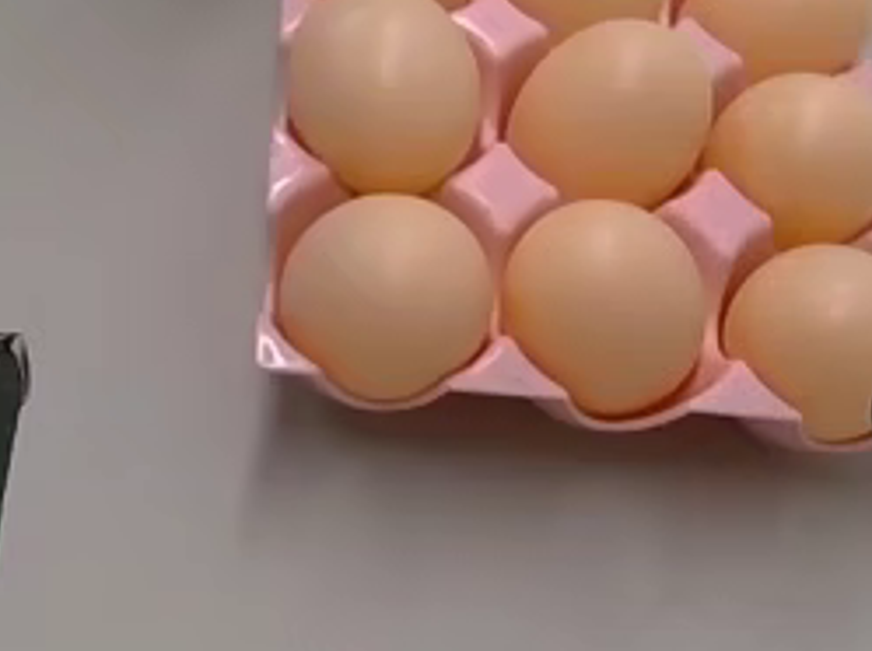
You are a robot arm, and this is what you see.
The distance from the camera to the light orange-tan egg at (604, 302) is 25.4 cm.
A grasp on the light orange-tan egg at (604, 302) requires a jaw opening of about 4.0 cm.
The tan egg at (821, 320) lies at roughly 26.0 cm from the camera.
